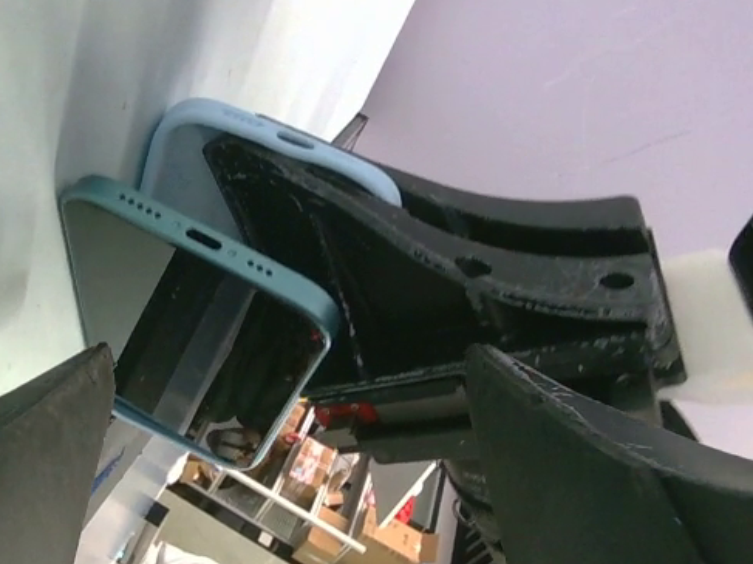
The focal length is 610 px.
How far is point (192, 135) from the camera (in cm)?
17.0
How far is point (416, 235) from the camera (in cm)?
15.9
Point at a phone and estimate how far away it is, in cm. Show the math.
Location: (218, 334)
Edges: (73, 276), (299, 391)
Size in the image = √((299 − 73)² + (391 − 276)²) = 254 px
Physical size ≈ 7.1 cm
Depth = focal length × physical size ÷ size in the image = 610 × 7.1 ÷ 254 = 17.1 cm
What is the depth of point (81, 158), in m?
0.14
